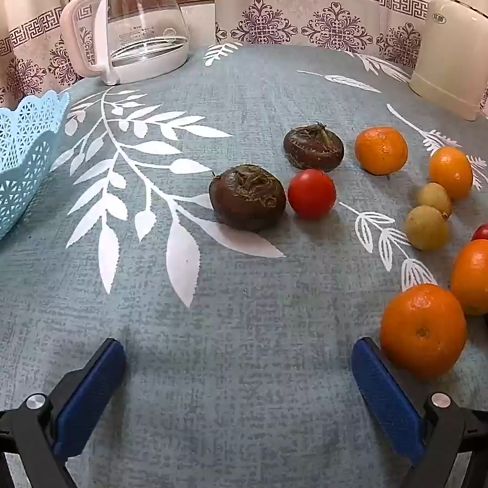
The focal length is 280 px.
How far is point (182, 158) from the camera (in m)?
0.193
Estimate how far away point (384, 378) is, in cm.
7.8
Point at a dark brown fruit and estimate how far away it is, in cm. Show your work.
Location: (247, 197)
Endpoints: (213, 209), (282, 186)
Apparent span = √((282 - 213)² + (209 - 186)²) = 73 px
Actual span ≈ 3.9 cm
Depth = focal length × actual span / apparent span = 280 × 3.9 / 73 = 15.0 cm
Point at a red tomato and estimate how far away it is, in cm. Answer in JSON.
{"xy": [311, 191], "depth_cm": 14.3}
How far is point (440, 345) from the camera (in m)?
0.081
